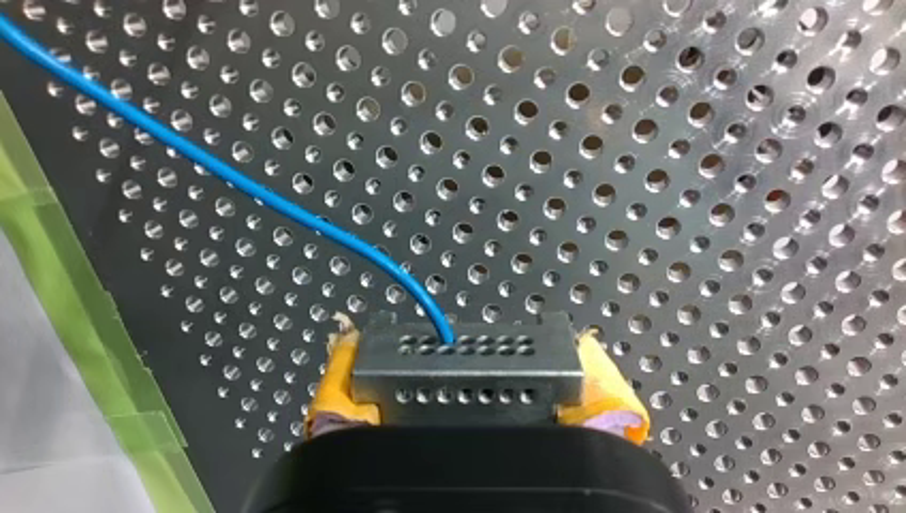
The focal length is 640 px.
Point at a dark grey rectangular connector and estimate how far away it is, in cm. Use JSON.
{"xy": [494, 379], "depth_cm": 11.2}
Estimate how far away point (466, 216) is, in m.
0.269
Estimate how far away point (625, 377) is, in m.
0.288
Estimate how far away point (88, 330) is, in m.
0.333
